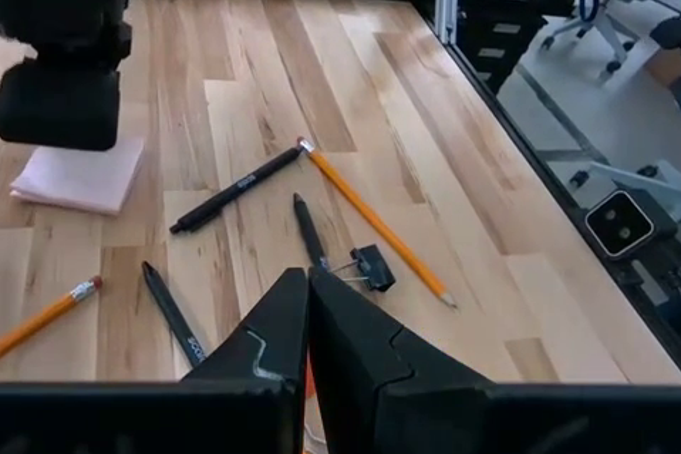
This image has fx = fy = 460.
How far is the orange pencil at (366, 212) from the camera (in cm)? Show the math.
Physical size ≈ 18.7 cm
Endpoints: (299, 140), (455, 307)
Size in pixels = √((455 − 299)² + (307 − 140)²) = 229 px
Depth = focal length × physical size / size in pixels = 460 × 18.7 / 229 = 37.6 cm
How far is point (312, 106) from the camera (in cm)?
45.5
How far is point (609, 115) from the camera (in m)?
2.297
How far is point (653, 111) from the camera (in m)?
2.412
